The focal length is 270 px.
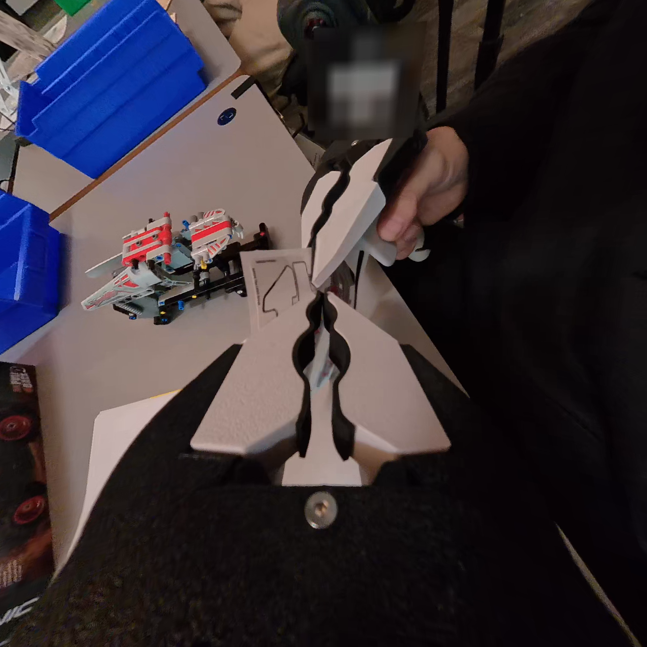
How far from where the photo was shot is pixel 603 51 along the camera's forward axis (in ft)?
0.533

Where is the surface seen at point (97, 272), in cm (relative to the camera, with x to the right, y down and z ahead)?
(-22.7, -5.1, 27.3)

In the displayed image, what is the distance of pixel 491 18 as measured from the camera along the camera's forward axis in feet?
1.493

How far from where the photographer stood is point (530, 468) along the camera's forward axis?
0.594 feet

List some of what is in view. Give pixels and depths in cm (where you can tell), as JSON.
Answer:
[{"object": "half-built lego model", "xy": [168, 266]}, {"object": "table", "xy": [196, 175], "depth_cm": 39.8}, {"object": "thin sticker sheet", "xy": [276, 283], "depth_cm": 13.3}]

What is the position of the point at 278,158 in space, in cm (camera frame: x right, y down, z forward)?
(-5.8, -21.2, 34.9)

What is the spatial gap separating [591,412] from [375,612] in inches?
7.57

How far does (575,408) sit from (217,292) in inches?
12.76

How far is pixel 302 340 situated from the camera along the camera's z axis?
10.0cm

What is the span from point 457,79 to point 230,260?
5.064ft

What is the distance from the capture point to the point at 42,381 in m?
0.365

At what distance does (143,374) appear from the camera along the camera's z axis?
31.0cm

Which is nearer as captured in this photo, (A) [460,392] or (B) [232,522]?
(B) [232,522]

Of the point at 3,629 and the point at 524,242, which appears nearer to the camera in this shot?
the point at 524,242

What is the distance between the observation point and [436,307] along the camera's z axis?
0.241 meters

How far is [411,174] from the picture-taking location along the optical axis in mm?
178

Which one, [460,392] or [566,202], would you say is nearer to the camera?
[460,392]

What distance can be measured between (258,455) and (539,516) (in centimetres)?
5.9
